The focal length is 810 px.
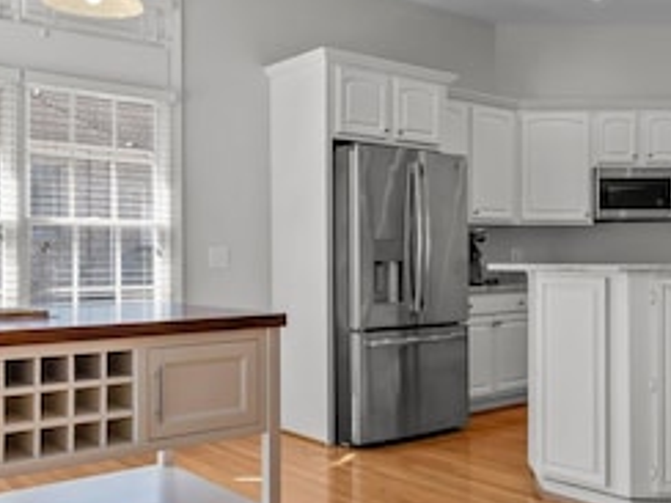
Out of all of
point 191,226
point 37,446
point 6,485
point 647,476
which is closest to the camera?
point 37,446

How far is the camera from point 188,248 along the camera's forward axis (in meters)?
4.96

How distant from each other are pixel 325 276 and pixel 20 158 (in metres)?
1.79

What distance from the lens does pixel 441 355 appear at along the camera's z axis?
5140 mm

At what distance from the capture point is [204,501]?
123 inches

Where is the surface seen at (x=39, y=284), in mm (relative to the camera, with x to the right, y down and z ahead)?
(-1580, 178, 4464)

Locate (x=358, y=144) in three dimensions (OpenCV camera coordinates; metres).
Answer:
(0.15, -0.64, 4.86)

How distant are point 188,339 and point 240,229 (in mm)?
2431

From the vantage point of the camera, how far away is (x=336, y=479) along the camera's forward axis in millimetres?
4117

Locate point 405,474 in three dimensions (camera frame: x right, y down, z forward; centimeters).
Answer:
(37, 116, 420)

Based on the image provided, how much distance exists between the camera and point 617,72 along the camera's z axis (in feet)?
21.9

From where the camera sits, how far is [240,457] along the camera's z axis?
15.1 ft

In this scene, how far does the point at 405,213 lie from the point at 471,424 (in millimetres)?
1535

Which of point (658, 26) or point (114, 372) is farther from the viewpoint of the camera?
point (658, 26)

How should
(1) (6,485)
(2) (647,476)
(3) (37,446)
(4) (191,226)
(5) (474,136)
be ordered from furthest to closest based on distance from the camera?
(5) (474,136), (4) (191,226), (1) (6,485), (2) (647,476), (3) (37,446)

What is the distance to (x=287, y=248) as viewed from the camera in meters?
5.15

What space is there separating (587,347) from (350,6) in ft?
10.8

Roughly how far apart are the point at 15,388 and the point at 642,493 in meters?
2.49

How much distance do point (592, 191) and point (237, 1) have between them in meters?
3.14

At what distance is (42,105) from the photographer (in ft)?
14.7

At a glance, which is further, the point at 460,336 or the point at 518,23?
the point at 518,23

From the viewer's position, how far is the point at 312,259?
4.95 meters
